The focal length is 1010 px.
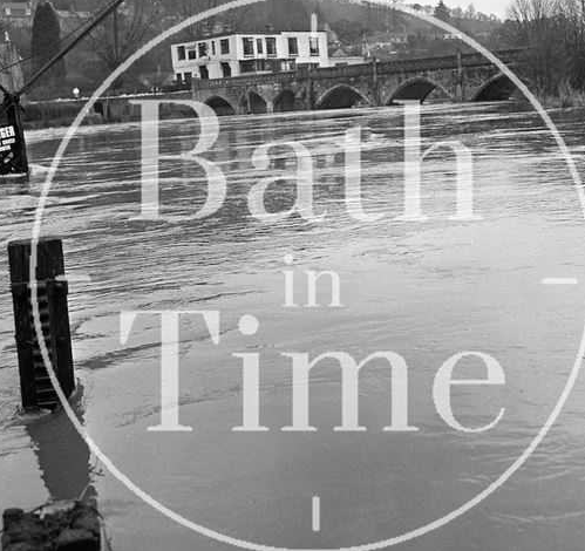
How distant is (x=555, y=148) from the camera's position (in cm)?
2440

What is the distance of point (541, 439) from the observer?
5735 mm

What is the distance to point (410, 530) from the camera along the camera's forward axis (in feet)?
15.7

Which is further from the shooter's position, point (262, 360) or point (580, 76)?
point (580, 76)

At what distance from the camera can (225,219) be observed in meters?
15.1

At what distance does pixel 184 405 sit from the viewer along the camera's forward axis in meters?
6.70

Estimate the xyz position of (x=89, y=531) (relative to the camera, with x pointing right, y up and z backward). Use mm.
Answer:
(-861, -1088, -4297)

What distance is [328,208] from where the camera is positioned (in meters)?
15.6

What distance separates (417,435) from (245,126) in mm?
47471

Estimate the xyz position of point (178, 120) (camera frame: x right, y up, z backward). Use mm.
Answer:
(-7573, 10346, -67984)

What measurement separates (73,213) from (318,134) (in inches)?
867

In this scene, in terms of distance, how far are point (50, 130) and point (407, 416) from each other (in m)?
56.1

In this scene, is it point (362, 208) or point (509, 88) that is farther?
point (509, 88)

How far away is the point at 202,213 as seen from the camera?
15.9 meters

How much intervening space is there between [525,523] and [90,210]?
1338cm

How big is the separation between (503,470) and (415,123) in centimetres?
3797

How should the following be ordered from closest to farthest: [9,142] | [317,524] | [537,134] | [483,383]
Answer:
[317,524] → [483,383] → [9,142] → [537,134]

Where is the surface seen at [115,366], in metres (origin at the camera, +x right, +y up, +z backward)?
(-1.33, -0.68, -7.61)

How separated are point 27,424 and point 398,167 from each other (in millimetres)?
16245

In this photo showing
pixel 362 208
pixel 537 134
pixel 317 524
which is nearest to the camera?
pixel 317 524

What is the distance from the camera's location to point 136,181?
22076mm

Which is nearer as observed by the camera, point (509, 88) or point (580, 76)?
point (580, 76)

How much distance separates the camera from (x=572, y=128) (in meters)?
31.2
